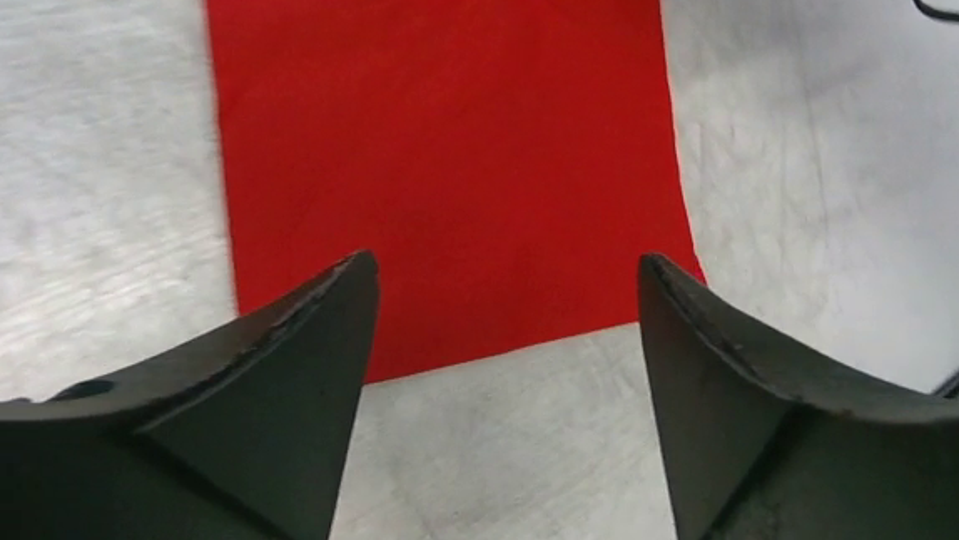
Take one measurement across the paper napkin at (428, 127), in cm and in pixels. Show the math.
Physical size ≈ 20.8 cm
Endpoints: (222, 149), (671, 102)
Size in pixels = √((671 − 222)² + (149 − 102)²) = 451 px
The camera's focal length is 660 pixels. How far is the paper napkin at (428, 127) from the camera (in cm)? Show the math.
Distance from the camera = focal length × physical size ÷ size in pixels = 660 × 20.8 ÷ 451 = 30.4 cm
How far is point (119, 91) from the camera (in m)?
0.232
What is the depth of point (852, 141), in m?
0.387
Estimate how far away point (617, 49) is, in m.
0.326
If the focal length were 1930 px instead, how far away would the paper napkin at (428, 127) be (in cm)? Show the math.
Distance from the camera = focal length × physical size ÷ size in pixels = 1930 × 20.8 ÷ 451 = 89.0 cm
